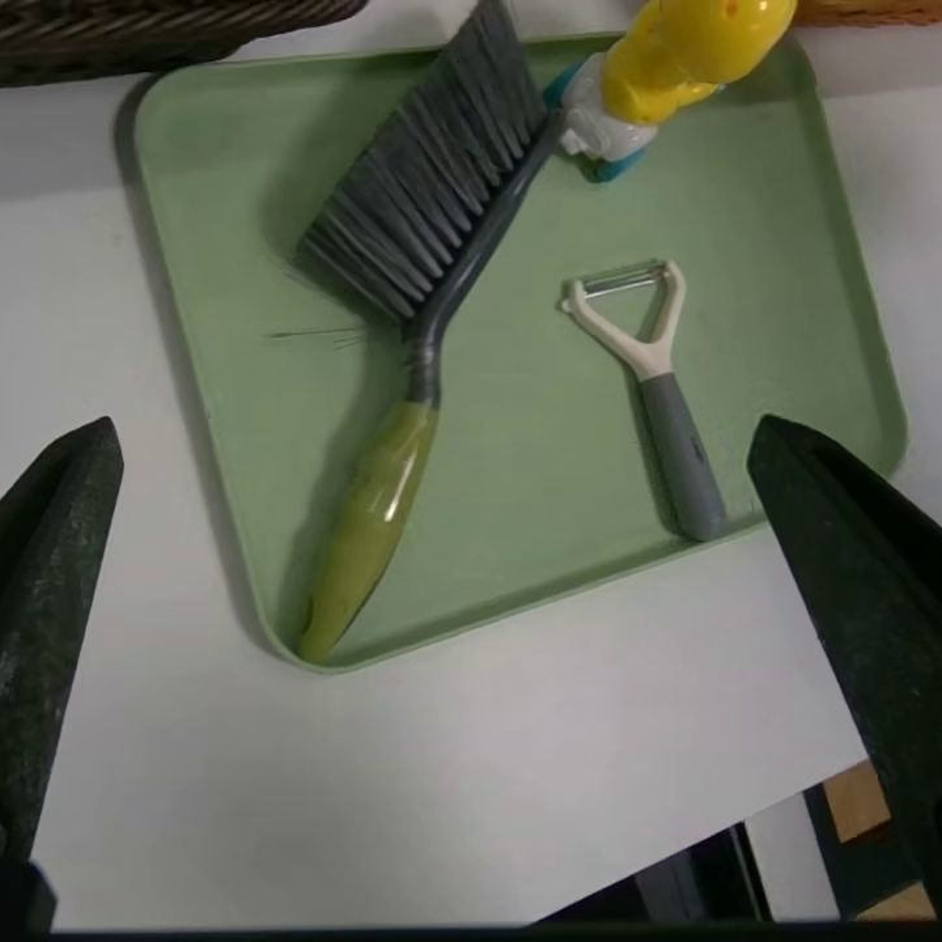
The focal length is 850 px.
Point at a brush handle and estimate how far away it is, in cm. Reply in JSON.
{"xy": [395, 459], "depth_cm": 35.5}
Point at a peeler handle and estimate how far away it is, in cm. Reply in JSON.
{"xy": [686, 469], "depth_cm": 41.4}
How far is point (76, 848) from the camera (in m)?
0.334
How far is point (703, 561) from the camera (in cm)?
43.3
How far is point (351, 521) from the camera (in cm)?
35.3
